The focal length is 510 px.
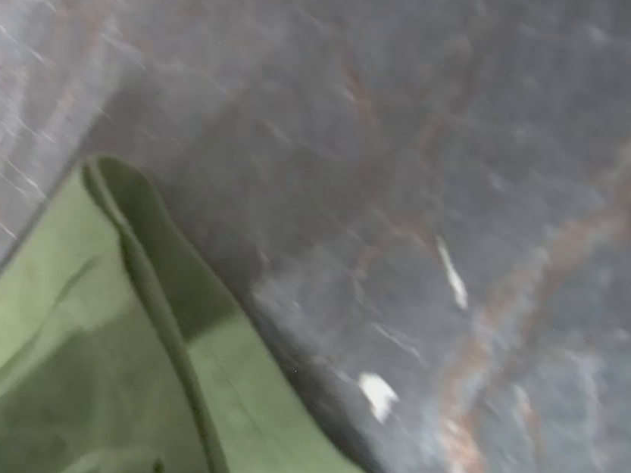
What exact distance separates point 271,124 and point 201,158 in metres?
0.023

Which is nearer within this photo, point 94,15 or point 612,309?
point 612,309

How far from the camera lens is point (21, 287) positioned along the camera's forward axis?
16.0 centimetres

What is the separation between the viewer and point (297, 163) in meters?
0.145

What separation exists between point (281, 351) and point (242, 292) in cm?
1.9

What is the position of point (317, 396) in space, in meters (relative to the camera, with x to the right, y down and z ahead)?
(-0.001, 0.041, 0.148)

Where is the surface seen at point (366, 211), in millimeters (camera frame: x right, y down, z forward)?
(11, -6, 143)

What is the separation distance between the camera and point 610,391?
13.5 cm

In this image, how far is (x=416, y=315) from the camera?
142mm

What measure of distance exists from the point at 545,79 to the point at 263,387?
95 millimetres

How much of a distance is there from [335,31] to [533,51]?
1.66 inches

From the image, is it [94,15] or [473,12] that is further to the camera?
[94,15]

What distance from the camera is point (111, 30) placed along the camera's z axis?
154 millimetres

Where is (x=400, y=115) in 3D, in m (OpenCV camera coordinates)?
(0.018, -0.028, 0.139)

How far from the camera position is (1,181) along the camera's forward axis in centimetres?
16.8

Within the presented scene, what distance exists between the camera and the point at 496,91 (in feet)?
0.443

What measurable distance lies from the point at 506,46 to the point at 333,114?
1.49 inches

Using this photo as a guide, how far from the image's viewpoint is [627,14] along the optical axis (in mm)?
130

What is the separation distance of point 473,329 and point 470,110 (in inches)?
1.87

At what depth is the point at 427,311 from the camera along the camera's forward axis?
0.141 meters
